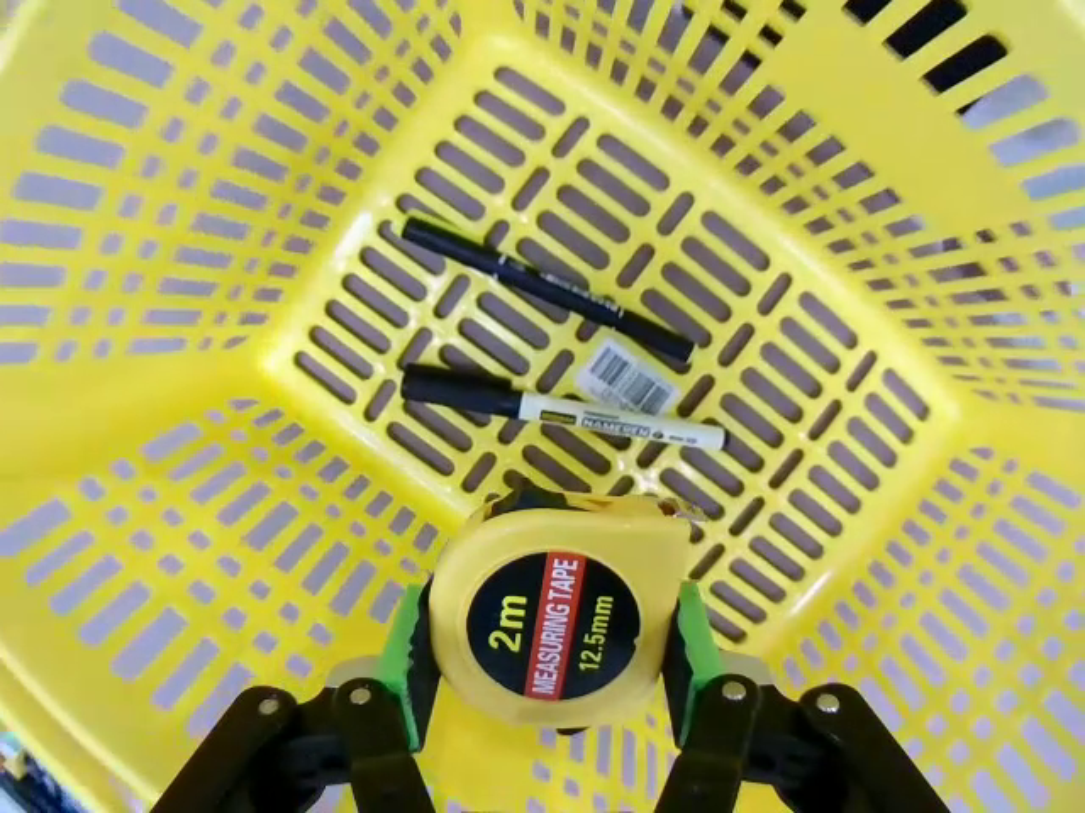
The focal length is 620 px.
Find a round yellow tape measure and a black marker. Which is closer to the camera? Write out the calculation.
Round yellow tape measure: pixel (553, 620), depth: about 13.0 cm
Black marker: pixel (546, 288), depth: about 24.1 cm
Compare the depths: 13.0 < 24.1
Answer: round yellow tape measure
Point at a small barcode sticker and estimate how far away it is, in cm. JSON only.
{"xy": [619, 383], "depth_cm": 25.5}
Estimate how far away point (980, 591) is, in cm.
18.7
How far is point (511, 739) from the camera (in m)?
0.184
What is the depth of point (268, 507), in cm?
20.3
